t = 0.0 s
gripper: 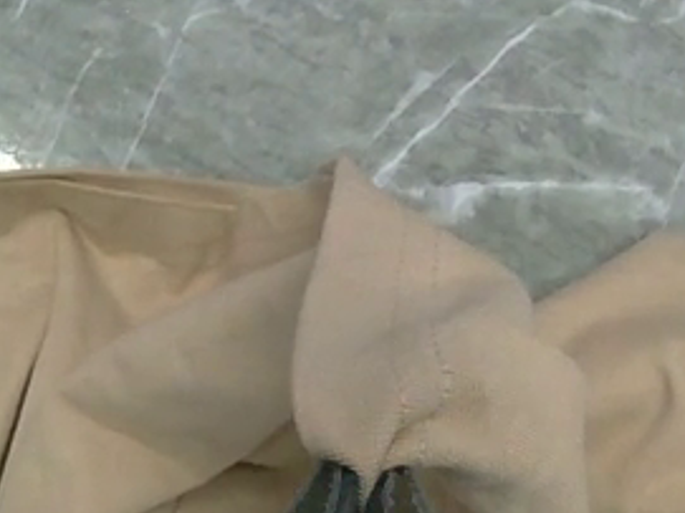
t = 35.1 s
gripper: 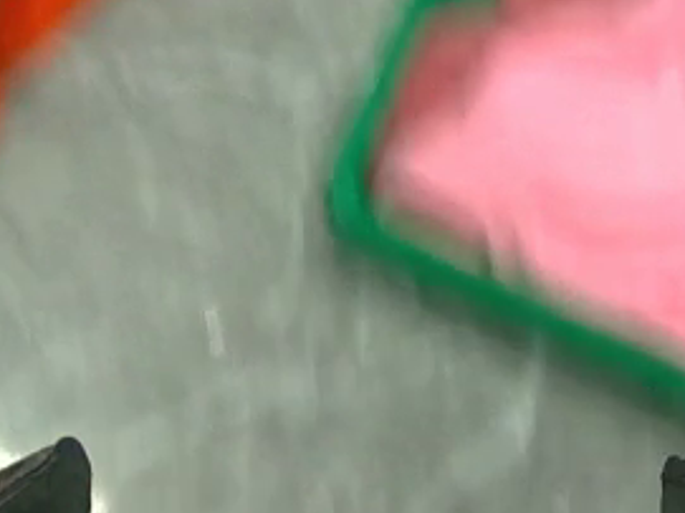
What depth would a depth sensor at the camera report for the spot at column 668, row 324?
44.6 centimetres.
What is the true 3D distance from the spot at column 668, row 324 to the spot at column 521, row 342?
6.8 centimetres.
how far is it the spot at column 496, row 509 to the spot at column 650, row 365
9.5 centimetres.
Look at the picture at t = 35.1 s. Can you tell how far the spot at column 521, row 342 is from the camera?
46.3 centimetres.
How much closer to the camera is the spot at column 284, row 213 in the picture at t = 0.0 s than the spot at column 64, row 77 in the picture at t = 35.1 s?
14.0 centimetres.
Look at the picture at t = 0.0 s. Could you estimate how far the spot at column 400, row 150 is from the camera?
35.7 centimetres.
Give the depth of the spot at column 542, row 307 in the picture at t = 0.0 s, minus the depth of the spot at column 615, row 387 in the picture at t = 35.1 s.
-12.6 centimetres.
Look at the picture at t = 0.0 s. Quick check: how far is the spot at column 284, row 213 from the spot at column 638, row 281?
13.2 centimetres.
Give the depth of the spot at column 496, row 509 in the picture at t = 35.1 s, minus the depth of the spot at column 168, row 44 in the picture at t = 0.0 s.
10.3 centimetres.
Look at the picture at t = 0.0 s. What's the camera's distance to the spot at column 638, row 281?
35.1 centimetres.
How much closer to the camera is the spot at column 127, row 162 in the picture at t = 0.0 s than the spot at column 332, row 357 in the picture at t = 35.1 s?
11.6 centimetres.
